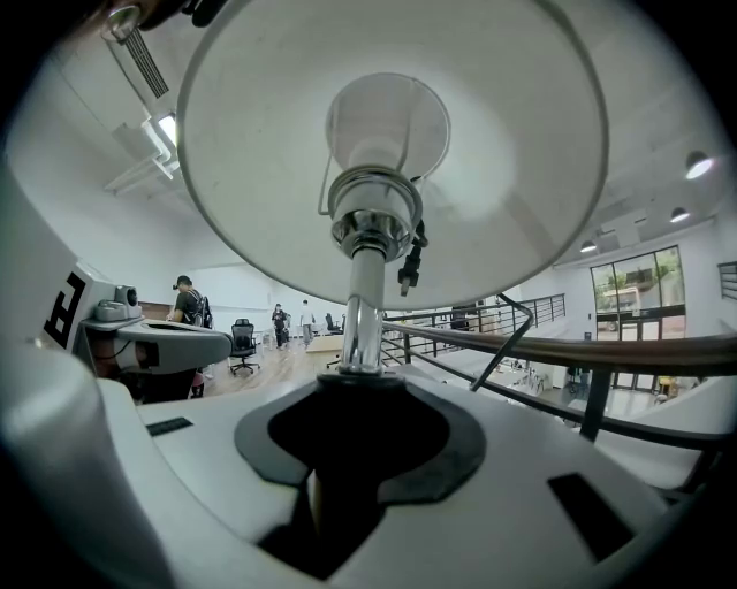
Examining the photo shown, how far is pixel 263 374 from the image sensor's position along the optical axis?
304.4 cm

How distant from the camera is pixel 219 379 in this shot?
2.589 metres

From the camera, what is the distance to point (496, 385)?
59.1cm

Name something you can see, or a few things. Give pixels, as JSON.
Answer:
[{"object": "stem", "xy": [365, 303]}]

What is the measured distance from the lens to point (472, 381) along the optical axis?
72.2 centimetres

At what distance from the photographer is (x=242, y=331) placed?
3.387 meters

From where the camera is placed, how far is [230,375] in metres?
2.803

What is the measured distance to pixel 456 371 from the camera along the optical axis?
849 mm

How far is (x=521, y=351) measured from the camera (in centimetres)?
46.6
